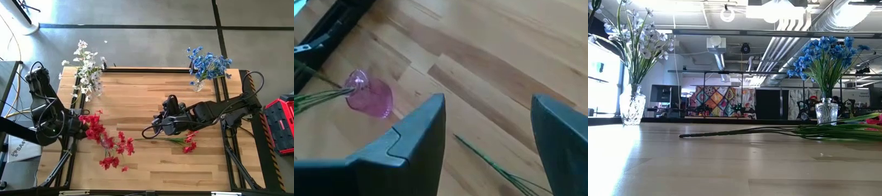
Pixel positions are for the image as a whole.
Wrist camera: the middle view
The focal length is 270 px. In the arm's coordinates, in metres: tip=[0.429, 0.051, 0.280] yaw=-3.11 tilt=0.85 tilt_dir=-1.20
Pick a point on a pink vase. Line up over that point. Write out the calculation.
Pink vase: at (369, 96)
Where the gripper would land: (554, 156)
Gap right in the picture ≈ -0.264 m
Gap up in the picture ≈ 0.092 m
Picture right, in the arm's axes = (cos(yaw), sin(yaw)) = (cos(-3.11), sin(-3.11)) = (-1.000, -0.032)
Picture up, in the arm's axes = (-sin(yaw), cos(yaw)) = (0.032, -1.000)
Move = gap right · picture right + gap up · picture up = -0.264 · (-1.000, -0.032) + 0.092 · (0.032, -1.000) = (0.267, -0.084) m
Target = tip + move = (0.429, 0.051) + (0.267, -0.084) = (0.696, -0.033) m
Distance to move = √(0.267² + (-0.084)²) = 0.280 m
Lined up to begin with (within 0.02 m)? 0.280 ≥ 0.02, so no
